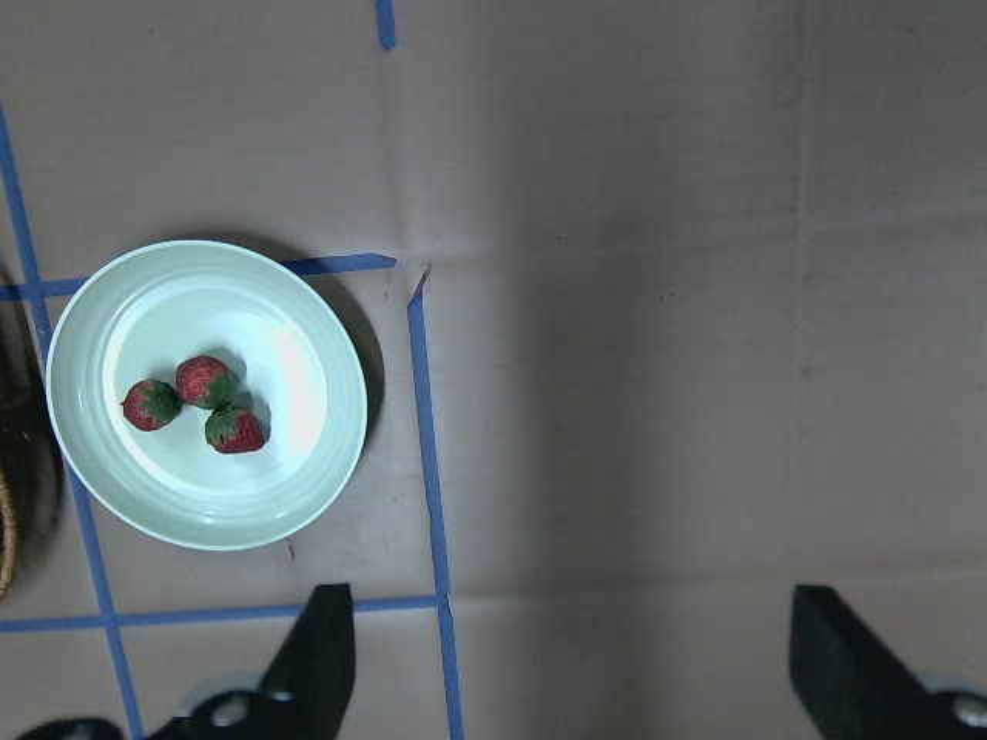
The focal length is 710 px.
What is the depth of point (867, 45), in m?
0.440
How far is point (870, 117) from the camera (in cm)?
45.0
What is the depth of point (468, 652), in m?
0.535
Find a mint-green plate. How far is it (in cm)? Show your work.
Position in the image: (170, 301)
Edges: (47, 395), (364, 395)
Size in the image = 364 - 47 = 317 px
Physical size ≈ 20.4 cm
Distance = focal length · physical size / size in the image = 710 · 20.4 / 317 = 45.7 cm
